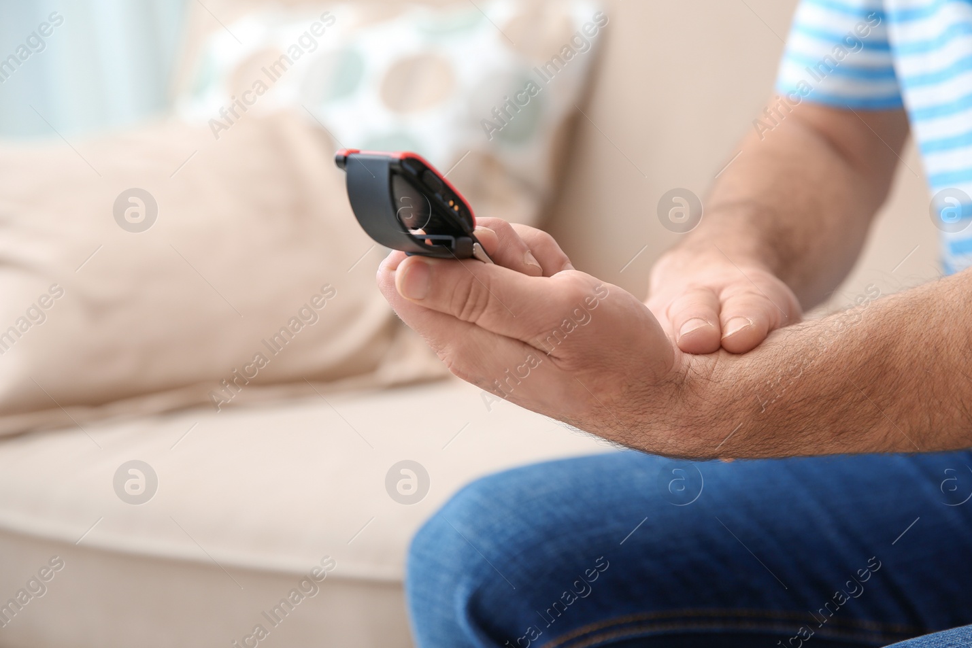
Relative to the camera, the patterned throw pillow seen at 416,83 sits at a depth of 53.2 in.
